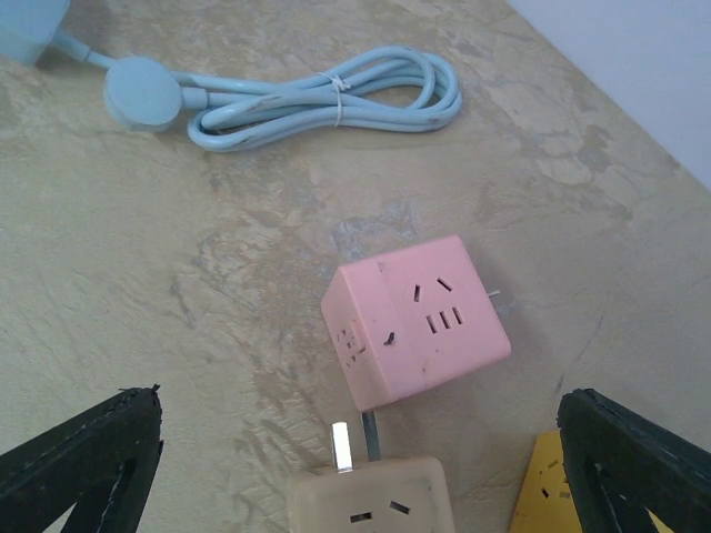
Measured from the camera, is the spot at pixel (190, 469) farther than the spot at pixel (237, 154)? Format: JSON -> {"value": false}
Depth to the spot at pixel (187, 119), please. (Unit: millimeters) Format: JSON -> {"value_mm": 259}
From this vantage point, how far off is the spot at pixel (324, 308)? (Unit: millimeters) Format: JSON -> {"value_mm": 223}
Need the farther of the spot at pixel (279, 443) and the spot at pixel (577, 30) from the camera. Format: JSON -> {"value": "spot at pixel (577, 30)"}
